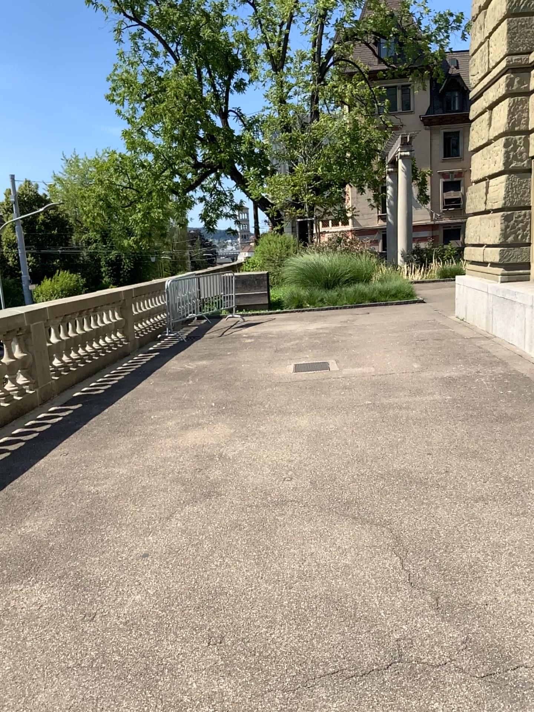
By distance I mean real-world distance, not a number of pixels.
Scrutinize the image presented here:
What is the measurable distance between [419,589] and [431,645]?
36 centimetres

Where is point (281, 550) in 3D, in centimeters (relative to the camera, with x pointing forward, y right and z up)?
(302, 8, -103)

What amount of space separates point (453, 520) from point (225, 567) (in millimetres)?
1225

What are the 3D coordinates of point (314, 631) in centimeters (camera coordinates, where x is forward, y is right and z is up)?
(237, 19, -113)

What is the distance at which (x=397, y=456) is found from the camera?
4121mm

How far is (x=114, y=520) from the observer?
3537 millimetres

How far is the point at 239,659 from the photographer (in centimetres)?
224

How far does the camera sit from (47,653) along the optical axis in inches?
93.9

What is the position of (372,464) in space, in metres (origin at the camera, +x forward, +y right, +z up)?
(4.02, 0.72, -0.79)

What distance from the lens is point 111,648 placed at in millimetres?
2395

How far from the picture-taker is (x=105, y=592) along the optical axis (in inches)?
110

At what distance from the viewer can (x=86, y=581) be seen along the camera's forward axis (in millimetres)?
2910

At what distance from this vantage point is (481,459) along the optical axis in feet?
12.8

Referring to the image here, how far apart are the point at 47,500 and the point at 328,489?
6.06 feet

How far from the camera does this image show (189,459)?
4.45 metres

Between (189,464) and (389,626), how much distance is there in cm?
226
